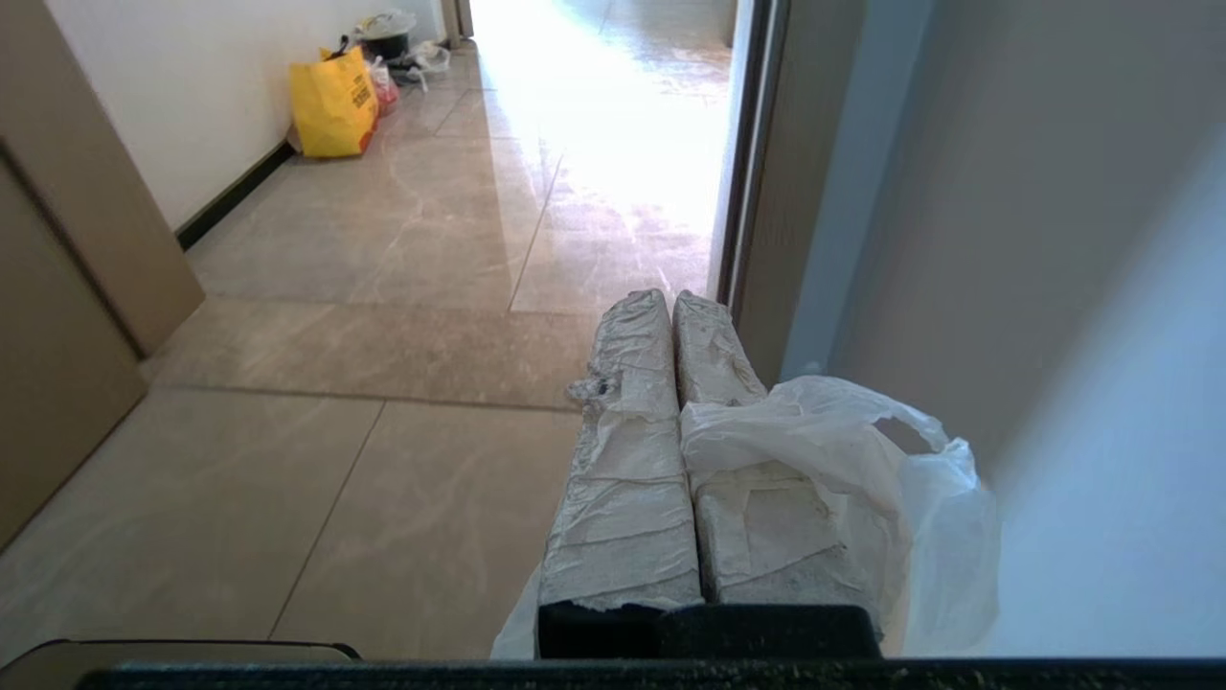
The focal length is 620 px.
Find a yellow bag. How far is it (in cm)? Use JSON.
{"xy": [329, 84], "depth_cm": 163.3}
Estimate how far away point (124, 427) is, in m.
1.00
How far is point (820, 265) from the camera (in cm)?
81.8
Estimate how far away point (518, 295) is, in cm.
127.4
